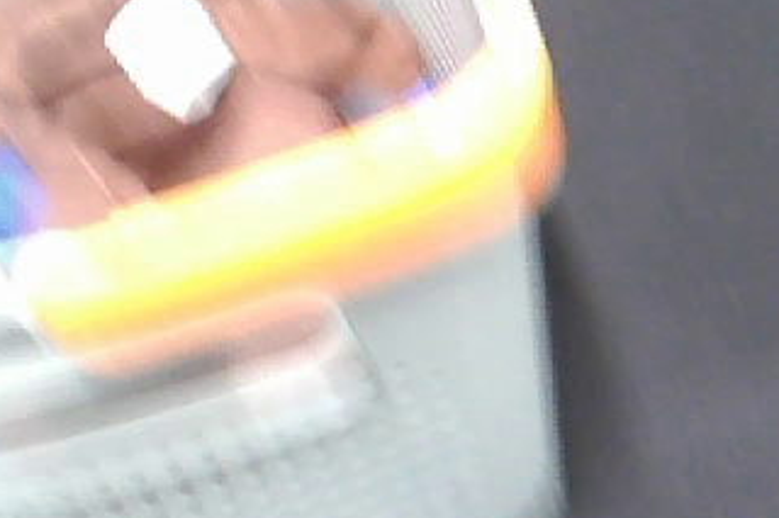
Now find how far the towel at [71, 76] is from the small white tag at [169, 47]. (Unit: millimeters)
47 mm
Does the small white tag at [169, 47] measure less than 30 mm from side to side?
nope
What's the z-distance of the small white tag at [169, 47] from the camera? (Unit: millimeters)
455 mm
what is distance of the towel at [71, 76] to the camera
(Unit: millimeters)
472 mm
